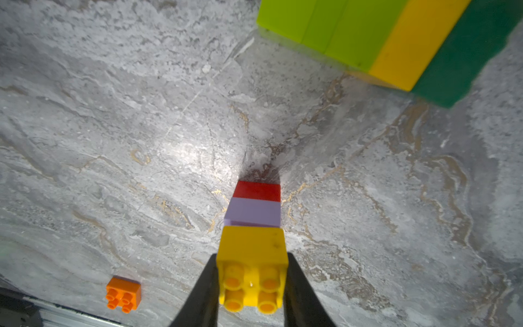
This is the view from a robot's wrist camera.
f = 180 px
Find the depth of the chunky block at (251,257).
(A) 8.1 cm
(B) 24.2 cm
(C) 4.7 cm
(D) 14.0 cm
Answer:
A
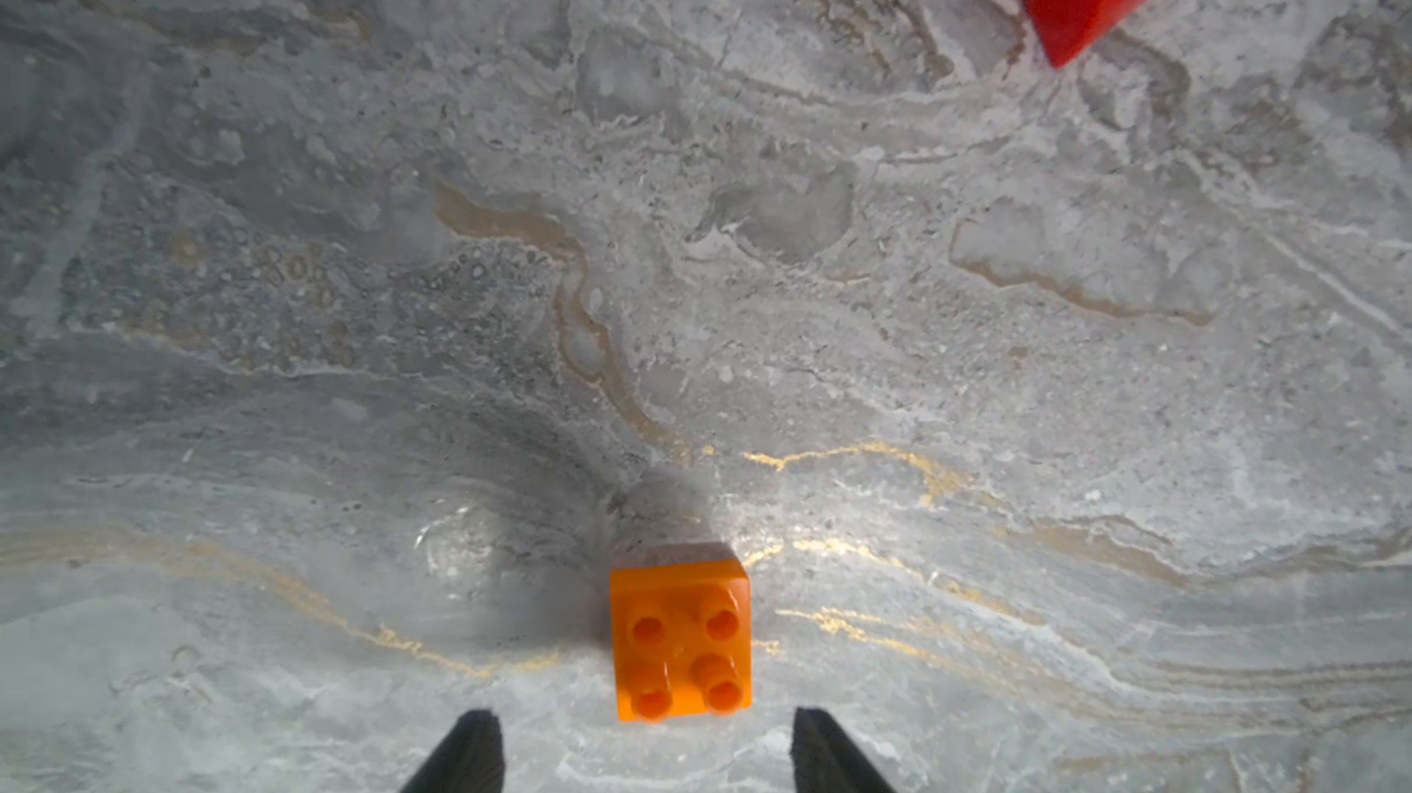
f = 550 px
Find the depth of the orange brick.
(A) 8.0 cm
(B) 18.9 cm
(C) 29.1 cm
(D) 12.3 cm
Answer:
D
